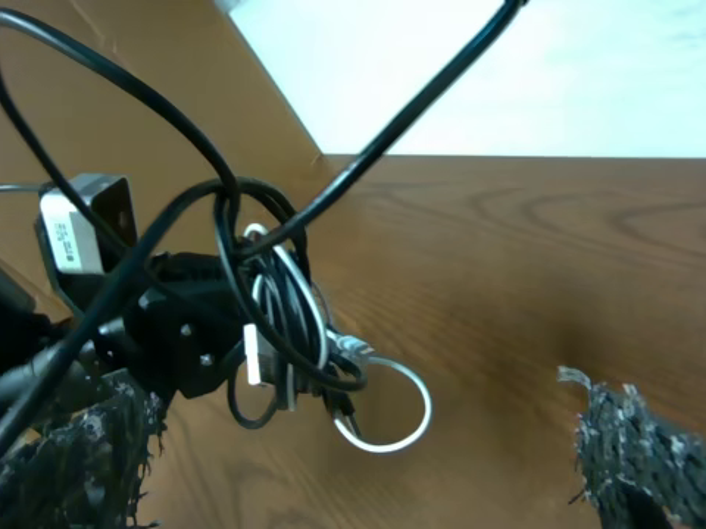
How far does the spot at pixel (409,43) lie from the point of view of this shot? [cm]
67.7 cm
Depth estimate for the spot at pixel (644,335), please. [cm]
41.2 cm
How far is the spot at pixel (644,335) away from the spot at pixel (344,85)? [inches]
25.4 in
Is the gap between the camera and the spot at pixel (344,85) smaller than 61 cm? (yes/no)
no
